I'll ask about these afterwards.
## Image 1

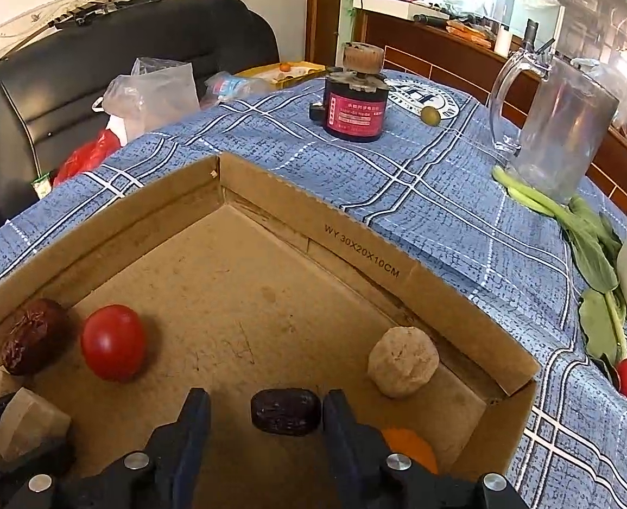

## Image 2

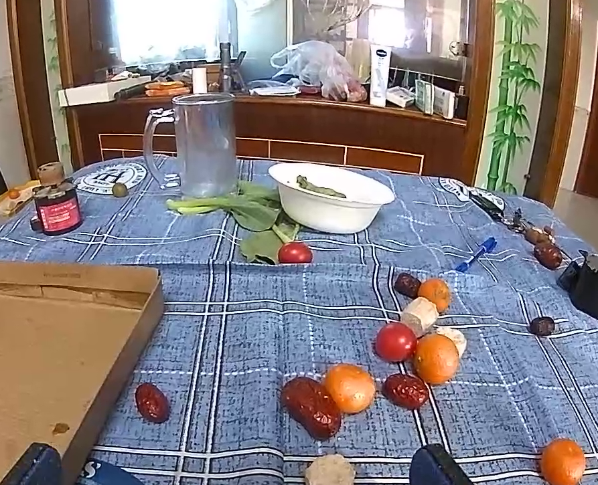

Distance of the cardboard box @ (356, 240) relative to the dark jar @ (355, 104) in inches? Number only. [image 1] 6.7
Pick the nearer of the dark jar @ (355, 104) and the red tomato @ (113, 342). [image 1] red tomato
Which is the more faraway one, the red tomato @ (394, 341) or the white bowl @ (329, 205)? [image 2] white bowl
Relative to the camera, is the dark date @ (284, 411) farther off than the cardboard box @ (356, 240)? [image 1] No
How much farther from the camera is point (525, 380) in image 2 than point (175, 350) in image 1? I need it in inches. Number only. 6.0
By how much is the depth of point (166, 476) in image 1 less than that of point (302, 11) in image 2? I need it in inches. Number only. 40.2
